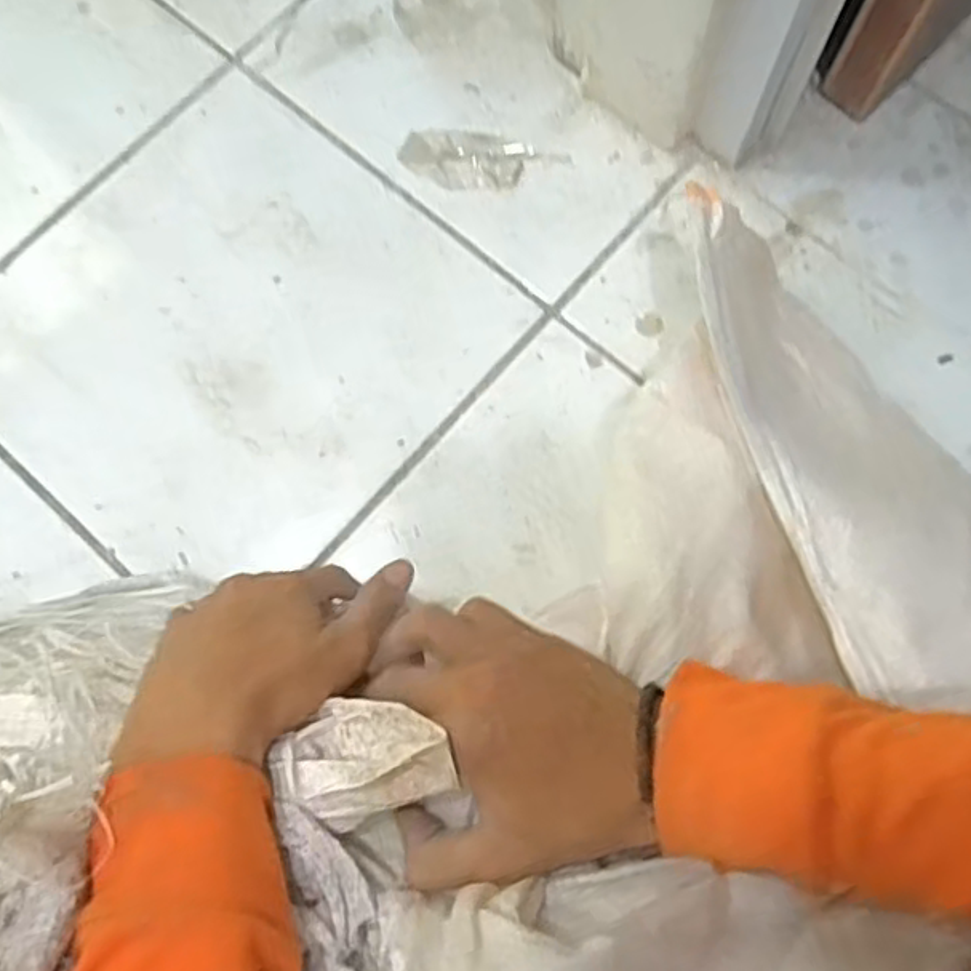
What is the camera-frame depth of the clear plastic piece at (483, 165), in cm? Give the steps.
Edge pixels: (398, 158), (569, 161)
Physical span parallel to the image plane ≈ 11.9 cm
Span in the image = √((569 − 398)² + (161 − 158)²) = 171 px
Focal length ≈ 900 px
Distance from the camera = focal length × physical span ÷ span in the image = 900 × 11.9 ÷ 171 = 62.6 cm
